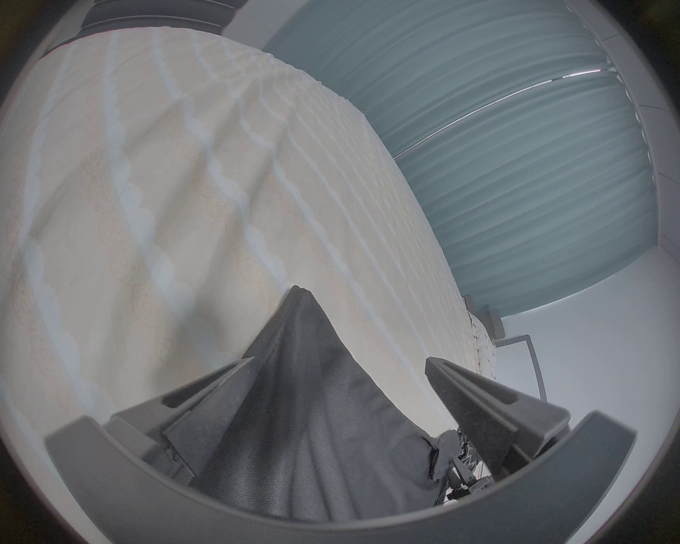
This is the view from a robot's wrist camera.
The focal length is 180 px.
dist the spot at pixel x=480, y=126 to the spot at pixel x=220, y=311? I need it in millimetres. 1558
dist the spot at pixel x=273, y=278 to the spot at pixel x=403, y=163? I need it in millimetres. 1369
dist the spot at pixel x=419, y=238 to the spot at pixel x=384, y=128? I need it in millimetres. 994
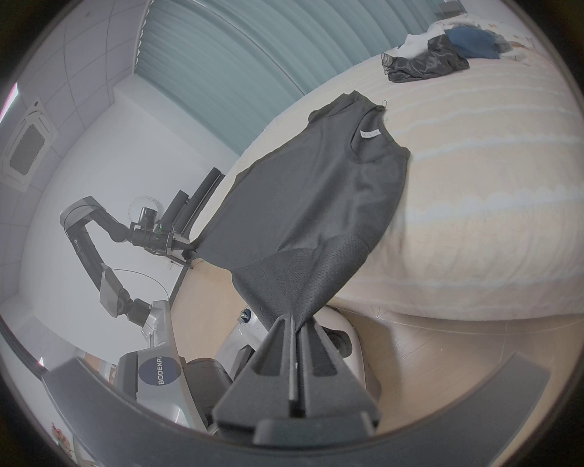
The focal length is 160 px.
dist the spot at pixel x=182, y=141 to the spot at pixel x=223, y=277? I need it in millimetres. 2168
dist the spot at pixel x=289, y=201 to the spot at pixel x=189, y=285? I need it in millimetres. 2310
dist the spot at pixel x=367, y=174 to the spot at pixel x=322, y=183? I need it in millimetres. 62
